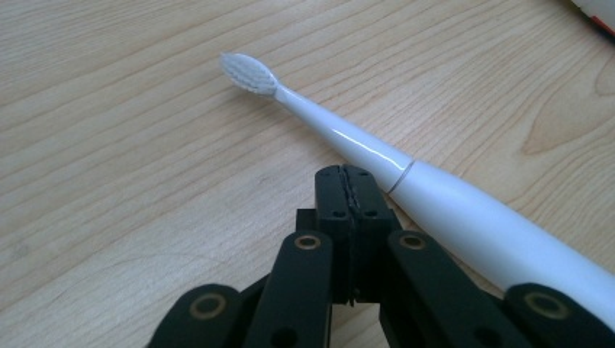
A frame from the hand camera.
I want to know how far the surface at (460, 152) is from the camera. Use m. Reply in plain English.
Looks like 0.134 meters.
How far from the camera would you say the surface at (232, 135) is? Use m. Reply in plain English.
Approximately 0.129 meters.
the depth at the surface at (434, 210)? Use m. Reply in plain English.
About 0.116 meters from the camera.
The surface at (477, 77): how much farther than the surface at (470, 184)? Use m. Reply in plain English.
My estimate is 0.028 meters.
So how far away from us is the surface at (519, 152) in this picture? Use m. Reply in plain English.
0.137 meters from the camera.
